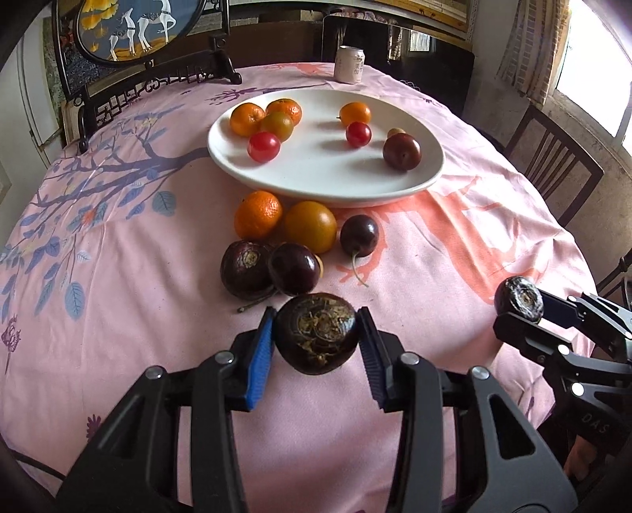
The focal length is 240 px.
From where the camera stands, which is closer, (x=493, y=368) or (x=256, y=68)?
(x=493, y=368)

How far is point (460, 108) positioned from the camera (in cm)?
116.8

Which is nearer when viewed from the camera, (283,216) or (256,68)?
(283,216)

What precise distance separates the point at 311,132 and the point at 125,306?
0.27 metres

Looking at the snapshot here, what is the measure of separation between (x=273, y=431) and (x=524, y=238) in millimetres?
297

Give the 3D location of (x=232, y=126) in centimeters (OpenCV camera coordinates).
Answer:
(-9.4, -14.0, 23.6)

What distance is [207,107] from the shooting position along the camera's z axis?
319 millimetres

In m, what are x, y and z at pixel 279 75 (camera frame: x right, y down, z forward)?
(-0.088, -0.426, 0.474)

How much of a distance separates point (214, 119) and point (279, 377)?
12.97 inches

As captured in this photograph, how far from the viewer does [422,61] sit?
1.49m

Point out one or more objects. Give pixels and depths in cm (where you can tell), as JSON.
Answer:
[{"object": "dark chestnut", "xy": [315, 332], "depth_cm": 10.1}, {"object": "cherry", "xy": [358, 235], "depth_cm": 15.6}, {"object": "mandarin", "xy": [258, 215], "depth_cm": 15.4}, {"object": "plate", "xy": [316, 186]}, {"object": "plum", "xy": [402, 151], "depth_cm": 21.2}, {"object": "yellow fruit", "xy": [310, 226], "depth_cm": 15.4}]

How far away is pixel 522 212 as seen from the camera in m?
0.22

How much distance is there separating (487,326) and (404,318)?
7.1 cm

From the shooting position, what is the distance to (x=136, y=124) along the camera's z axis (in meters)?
0.31

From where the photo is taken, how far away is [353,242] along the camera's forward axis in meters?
0.16

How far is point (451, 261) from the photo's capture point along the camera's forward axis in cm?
17.8

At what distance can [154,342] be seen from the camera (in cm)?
12.4

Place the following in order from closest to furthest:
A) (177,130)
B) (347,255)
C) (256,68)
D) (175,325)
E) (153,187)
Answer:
(175,325), (347,255), (153,187), (177,130), (256,68)
